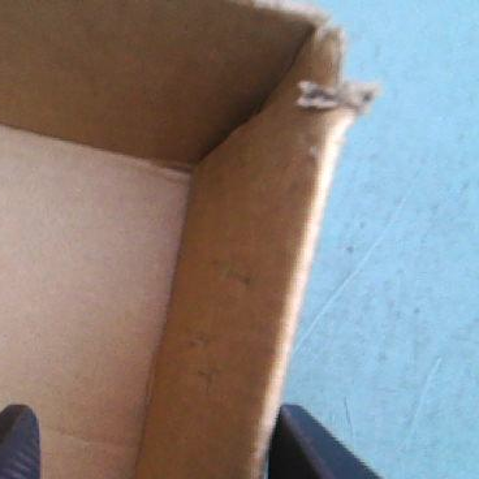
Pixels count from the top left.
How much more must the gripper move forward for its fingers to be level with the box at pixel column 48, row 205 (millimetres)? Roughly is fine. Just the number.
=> 102
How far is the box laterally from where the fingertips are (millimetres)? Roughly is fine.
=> 33 left
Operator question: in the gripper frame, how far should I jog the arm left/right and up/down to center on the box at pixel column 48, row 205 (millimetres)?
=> 33 left / 23 up
